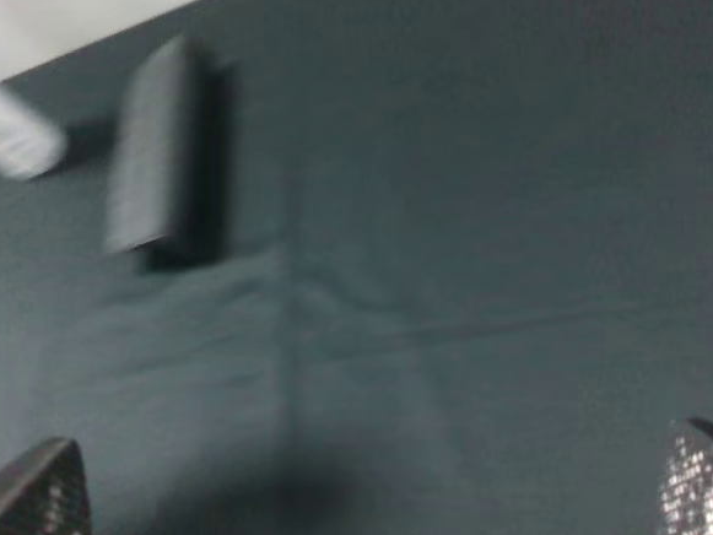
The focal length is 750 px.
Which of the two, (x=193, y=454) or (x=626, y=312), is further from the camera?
(x=193, y=454)

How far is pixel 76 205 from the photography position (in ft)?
1.878

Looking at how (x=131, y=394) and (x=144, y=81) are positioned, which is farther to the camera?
(x=144, y=81)

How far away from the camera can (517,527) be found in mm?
351

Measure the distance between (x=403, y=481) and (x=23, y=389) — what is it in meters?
0.285

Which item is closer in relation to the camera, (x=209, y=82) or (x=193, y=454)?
(x=193, y=454)

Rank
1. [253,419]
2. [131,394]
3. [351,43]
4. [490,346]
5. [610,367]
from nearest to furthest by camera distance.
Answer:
[610,367] → [490,346] → [253,419] → [131,394] → [351,43]

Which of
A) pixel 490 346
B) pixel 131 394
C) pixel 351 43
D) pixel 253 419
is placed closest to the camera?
pixel 490 346

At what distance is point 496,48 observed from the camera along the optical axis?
0.491 metres

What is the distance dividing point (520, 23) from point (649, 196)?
0.160 m

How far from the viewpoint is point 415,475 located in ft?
1.250

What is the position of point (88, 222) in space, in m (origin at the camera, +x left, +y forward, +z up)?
(0.200, 0.558, 0.033)

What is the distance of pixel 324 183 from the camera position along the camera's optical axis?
495 mm

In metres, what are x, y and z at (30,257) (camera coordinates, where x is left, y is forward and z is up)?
(0.247, 0.567, 0.008)

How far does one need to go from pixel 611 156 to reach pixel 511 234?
7.0 cm

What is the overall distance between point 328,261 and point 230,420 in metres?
0.112

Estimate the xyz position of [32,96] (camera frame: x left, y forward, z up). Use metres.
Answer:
(0.292, 0.678, 0.154)

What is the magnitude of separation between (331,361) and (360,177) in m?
0.126

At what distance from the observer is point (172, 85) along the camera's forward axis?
0.550 metres

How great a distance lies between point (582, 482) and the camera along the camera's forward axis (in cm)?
34.9

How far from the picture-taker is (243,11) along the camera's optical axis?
615mm

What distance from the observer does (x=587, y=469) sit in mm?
350

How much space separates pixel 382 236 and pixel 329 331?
0.222ft
